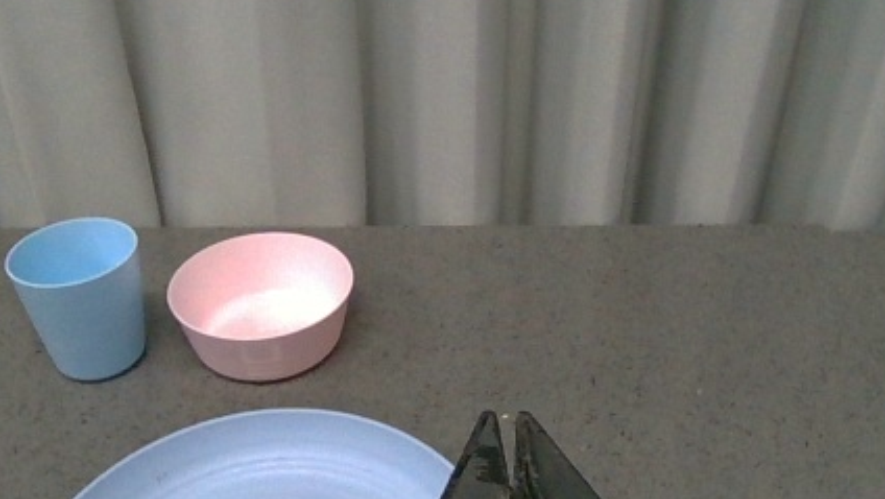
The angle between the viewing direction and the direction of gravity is 58 degrees.
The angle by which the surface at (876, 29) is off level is 90 degrees.
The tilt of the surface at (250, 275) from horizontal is 63 degrees.
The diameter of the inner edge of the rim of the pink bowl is 11.1 cm.
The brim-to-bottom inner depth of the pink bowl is 4.3 cm.
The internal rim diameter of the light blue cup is 7.1 cm.
